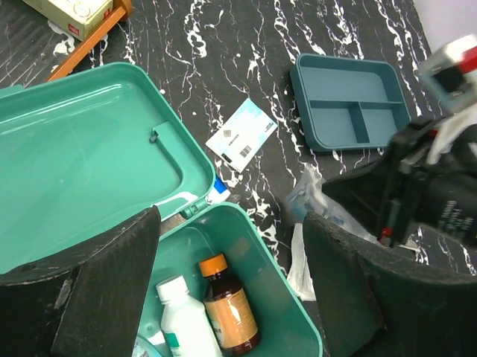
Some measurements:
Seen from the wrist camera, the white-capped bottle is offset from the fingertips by 4.2 cm to the left.
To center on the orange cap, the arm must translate left.
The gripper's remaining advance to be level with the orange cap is 4.8 cm.
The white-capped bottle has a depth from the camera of 27.6 cm.
